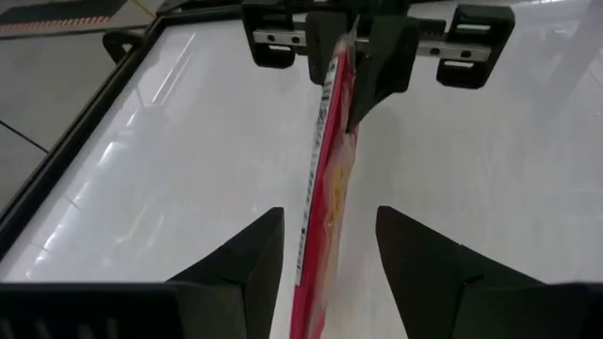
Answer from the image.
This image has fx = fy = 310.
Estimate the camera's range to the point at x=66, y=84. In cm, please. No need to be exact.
Approx. 213 cm
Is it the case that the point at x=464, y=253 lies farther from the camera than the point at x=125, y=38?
Nope
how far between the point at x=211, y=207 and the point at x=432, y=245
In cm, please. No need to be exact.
Approx. 26 cm
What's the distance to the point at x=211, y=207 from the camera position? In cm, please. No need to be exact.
Approx. 31 cm
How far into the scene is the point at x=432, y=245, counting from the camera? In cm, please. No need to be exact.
Approx. 7 cm
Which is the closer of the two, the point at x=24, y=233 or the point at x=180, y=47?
The point at x=24, y=233
